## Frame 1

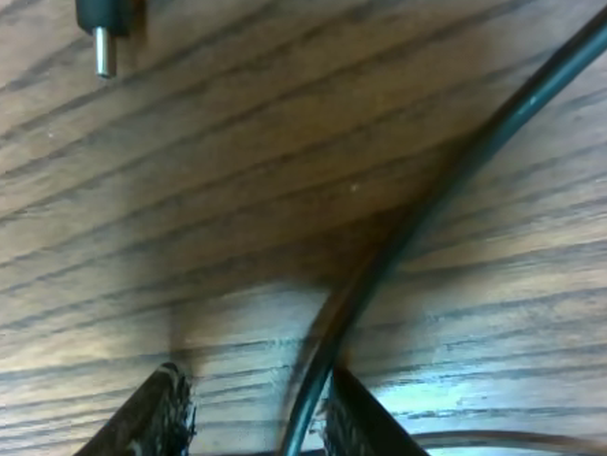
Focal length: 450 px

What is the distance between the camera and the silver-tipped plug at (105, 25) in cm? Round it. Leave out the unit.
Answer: 7
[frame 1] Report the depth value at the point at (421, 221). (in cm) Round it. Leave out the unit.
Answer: 8
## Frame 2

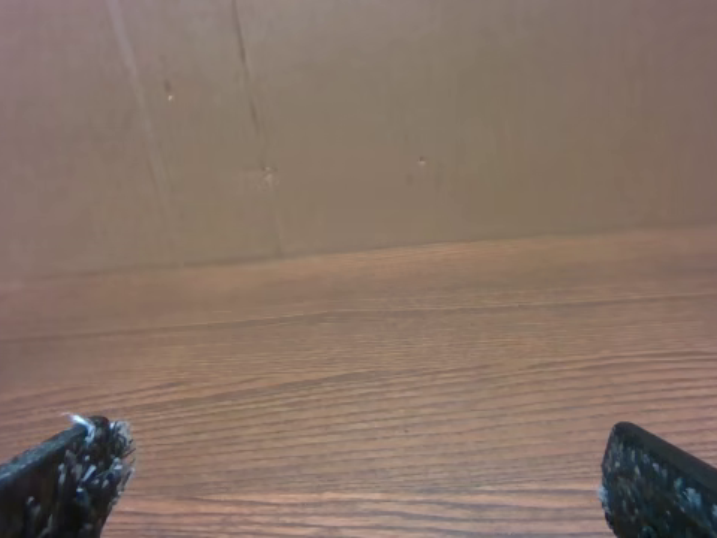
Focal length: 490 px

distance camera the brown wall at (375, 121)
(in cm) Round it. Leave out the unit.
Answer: 56
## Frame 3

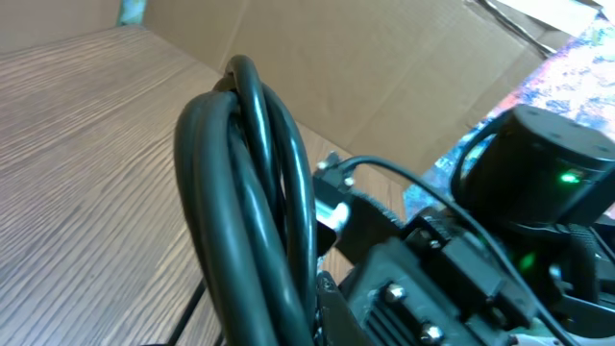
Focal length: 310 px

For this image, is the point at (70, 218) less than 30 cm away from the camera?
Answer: nope
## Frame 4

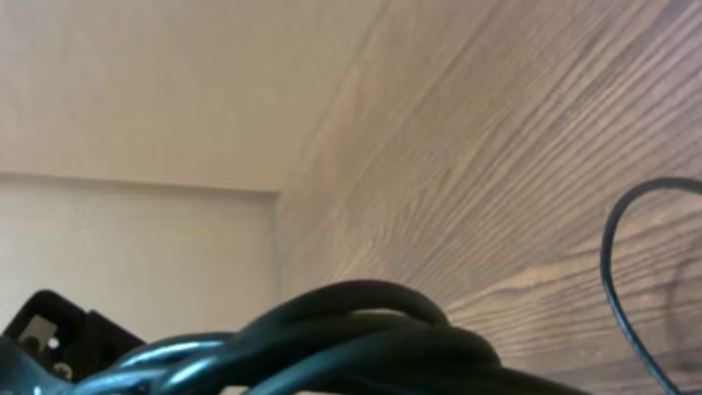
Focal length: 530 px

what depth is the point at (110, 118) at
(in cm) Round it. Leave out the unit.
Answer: 80
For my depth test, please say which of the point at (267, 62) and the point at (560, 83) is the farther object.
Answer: point at (267, 62)
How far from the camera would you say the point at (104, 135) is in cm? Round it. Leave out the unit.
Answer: 83
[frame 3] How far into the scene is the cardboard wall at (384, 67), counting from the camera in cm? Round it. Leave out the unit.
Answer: 69
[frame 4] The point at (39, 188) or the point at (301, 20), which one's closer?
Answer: point at (301, 20)
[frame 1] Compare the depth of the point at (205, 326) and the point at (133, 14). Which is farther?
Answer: point at (205, 326)
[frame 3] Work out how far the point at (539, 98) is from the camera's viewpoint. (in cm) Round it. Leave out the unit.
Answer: 68
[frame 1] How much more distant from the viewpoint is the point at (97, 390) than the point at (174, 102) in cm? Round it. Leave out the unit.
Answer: 3
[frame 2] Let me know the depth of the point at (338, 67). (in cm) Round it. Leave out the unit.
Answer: 54
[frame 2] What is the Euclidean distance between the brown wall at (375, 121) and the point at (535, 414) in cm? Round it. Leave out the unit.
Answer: 37
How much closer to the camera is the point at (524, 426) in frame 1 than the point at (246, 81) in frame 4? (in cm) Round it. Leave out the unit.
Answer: 65
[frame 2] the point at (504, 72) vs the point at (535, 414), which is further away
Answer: point at (504, 72)
